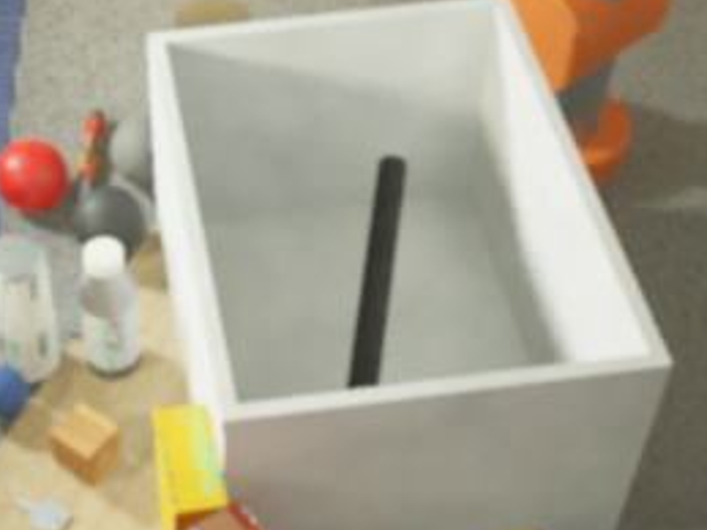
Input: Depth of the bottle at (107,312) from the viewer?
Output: 120cm
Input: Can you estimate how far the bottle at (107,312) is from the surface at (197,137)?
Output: 20cm
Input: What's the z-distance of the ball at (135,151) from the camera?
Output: 138cm
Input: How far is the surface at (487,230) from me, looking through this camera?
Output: 138cm
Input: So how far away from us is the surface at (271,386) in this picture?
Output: 127cm
